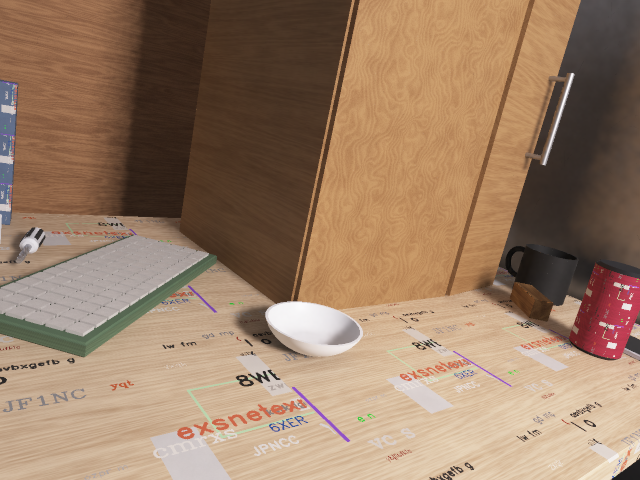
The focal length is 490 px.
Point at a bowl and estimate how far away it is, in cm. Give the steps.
Pixel: (313, 328)
Endpoints: (266, 318), (357, 340)
Size in the image = sqrt((357 - 266)**2 + (340 - 318)**2) = 94 px
Real size ~ 9.8 cm
Distance from the camera = focal length * real size / size in the image = 490 * 9.8 / 94 = 51.1 cm
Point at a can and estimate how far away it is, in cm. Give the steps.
Pixel: (607, 310)
Endpoints: (592, 355), (625, 264)
Size in the image = sqrt((625 - 592)**2 + (355 - 264)**2) = 97 px
Real size ~ 12.6 cm
Distance from the camera = focal length * real size / size in the image = 490 * 12.6 / 97 = 63.6 cm
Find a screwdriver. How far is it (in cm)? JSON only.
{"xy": [30, 243], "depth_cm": 59.2}
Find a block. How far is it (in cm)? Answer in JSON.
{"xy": [531, 301], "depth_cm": 75.9}
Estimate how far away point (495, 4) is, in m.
0.630
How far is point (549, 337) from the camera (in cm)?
69.2
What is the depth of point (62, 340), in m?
0.410
